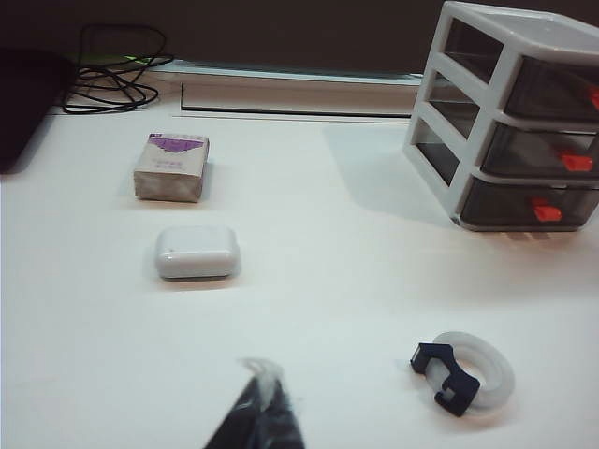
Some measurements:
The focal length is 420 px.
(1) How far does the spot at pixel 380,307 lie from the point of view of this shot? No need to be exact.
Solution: approximately 29 centimeters
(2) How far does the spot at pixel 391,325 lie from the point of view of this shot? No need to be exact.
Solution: approximately 28 centimeters
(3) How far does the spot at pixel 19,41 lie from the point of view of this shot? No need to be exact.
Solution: approximately 56 centimeters
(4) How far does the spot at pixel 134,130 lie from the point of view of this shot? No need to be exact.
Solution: approximately 47 centimeters
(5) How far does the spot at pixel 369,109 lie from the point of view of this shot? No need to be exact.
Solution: approximately 60 centimeters
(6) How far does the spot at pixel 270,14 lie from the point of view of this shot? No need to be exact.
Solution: approximately 59 centimeters
